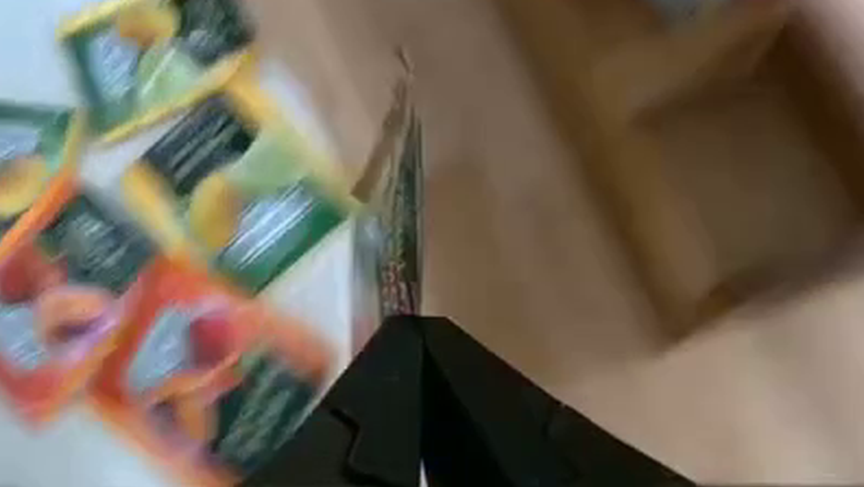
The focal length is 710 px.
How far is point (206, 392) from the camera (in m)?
0.24
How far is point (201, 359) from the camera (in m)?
0.25
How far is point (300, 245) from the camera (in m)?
0.26
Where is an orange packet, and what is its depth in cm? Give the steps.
Location: (208, 385)
Endpoints: (162, 462), (251, 300)
Size in pixels = √((251 − 162)² + (462 − 300)²) = 185 px
Physical size ≈ 6.2 cm
Distance from the camera = focal length × physical size / size in pixels = 710 × 6.2 / 185 = 23.8 cm
